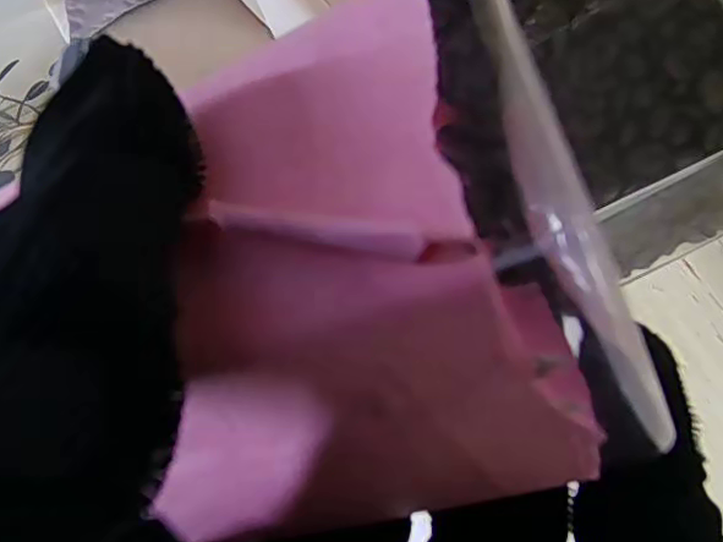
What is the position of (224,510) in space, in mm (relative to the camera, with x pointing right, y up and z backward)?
(-20, -35, -95)

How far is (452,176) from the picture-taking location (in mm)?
89

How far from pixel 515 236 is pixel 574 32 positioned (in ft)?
0.348

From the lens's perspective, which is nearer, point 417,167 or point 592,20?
point 417,167

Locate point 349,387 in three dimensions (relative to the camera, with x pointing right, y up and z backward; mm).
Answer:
(-2, -16, -90)

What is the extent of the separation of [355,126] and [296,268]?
2.2 cm

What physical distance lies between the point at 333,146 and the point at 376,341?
0.028 m

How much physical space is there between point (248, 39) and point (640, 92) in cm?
60.9

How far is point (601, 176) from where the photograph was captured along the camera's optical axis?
176 mm

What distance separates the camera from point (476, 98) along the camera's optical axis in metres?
0.091

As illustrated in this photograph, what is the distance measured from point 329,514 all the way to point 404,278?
0.126ft

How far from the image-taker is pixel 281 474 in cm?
9.5

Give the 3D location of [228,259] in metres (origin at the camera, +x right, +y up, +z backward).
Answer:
(-0.018, 0.002, -0.089)

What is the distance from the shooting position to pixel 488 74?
3.62 inches

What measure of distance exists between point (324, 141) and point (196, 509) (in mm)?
56

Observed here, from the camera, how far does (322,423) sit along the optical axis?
0.304ft

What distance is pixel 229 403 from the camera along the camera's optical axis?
0.091m

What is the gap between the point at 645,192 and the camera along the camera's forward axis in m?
0.178

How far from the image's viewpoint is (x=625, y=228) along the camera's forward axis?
185 millimetres
